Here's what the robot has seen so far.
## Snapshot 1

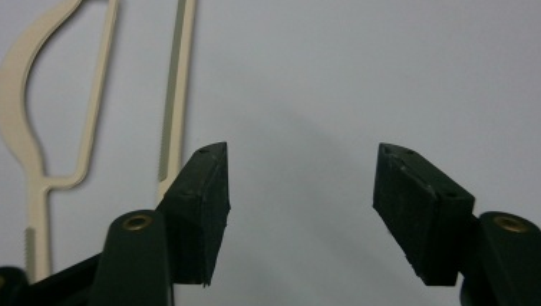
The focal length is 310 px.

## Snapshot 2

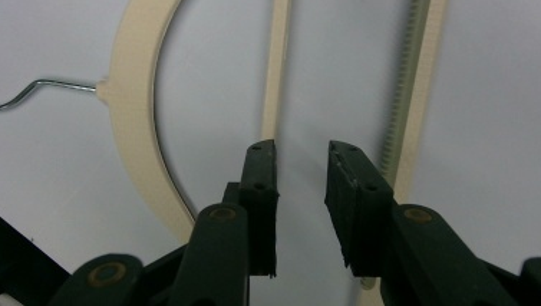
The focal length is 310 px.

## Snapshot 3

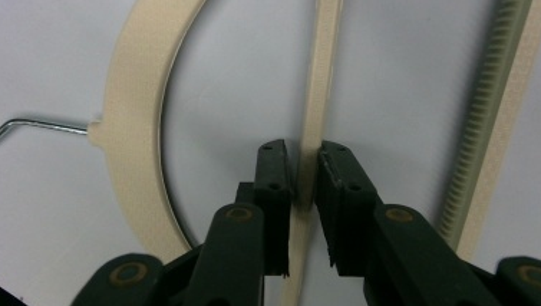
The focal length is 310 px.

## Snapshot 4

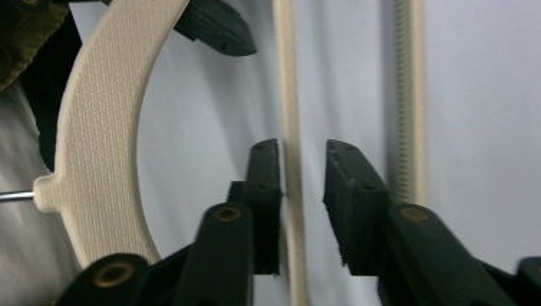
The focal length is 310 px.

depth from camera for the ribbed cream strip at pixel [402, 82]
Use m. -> 0.127
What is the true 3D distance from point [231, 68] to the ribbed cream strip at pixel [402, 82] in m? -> 0.075
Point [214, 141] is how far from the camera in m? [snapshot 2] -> 0.136
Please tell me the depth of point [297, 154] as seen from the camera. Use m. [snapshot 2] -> 0.134
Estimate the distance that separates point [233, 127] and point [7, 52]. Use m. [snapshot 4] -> 0.166
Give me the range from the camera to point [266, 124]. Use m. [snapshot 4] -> 0.143
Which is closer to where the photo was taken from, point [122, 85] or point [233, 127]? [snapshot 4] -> point [122, 85]
